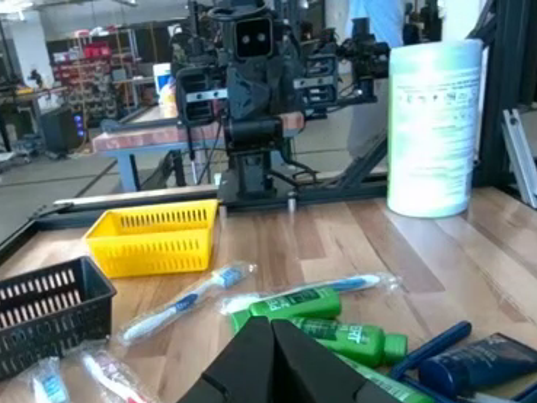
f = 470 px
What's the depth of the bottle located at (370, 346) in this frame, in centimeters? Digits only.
35.4

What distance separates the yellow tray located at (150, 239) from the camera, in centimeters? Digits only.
56.2

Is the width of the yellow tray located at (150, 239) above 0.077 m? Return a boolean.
true

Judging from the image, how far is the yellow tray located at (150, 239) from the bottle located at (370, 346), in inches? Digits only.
11.9

